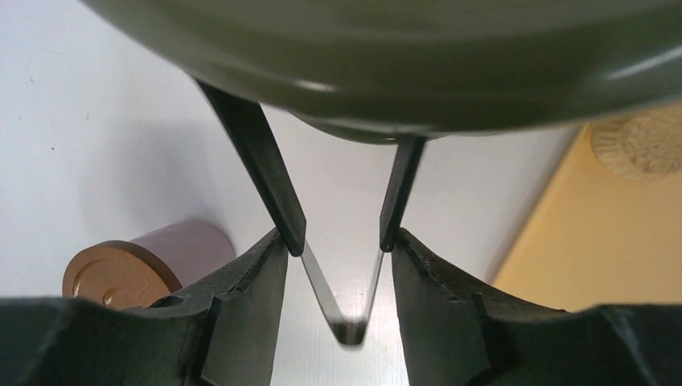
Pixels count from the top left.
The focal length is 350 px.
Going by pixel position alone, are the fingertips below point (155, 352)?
No.
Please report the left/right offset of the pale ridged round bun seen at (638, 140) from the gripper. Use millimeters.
Best guess: 178 mm to the right.
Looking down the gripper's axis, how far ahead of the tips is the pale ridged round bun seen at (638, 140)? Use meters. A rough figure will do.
That'd be 0.07 m.
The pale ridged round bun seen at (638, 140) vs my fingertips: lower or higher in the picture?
The pale ridged round bun seen at (638, 140) is higher in the picture.
